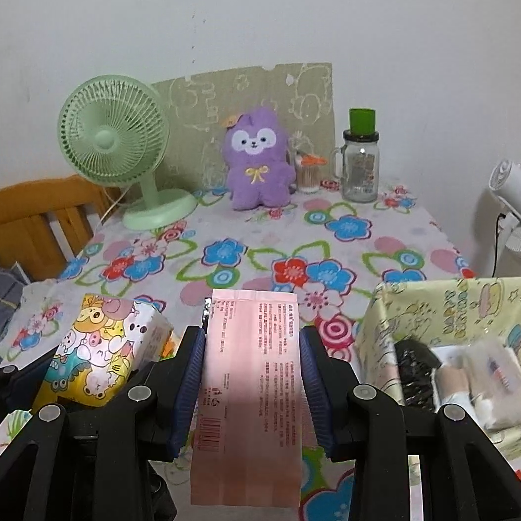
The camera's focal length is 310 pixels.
To fit around the purple plush, the fingers should spread 5.3 in.
Ranking the purple plush and the green desk fan by depth, the farther comes out as the purple plush.
Between the yellow party-print fabric bin and the floral tablecloth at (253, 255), the one more in the foreground is the yellow party-print fabric bin.
Of the wooden chair and the pink flat packet, nearest the camera position is the pink flat packet.
